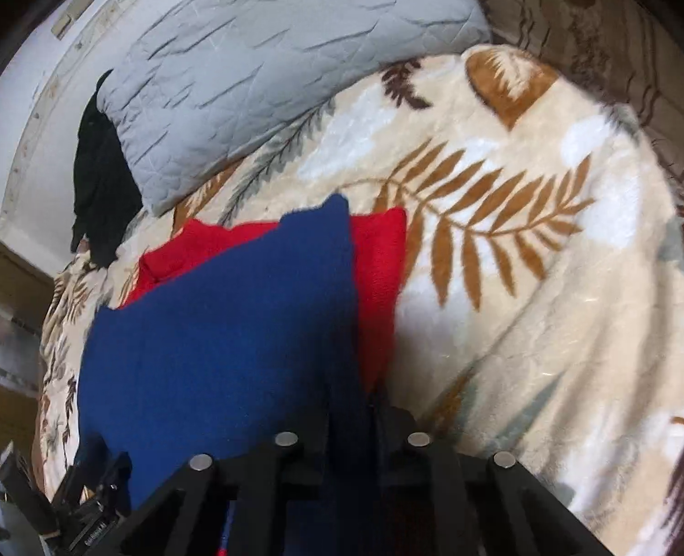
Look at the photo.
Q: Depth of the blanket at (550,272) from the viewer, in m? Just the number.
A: 0.114
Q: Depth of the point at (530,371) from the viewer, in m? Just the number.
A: 0.097
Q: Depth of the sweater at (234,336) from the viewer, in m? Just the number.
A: 0.159
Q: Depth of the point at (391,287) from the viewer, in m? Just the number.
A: 0.148
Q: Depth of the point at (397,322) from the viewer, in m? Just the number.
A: 0.146
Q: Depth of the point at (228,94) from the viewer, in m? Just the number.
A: 0.265
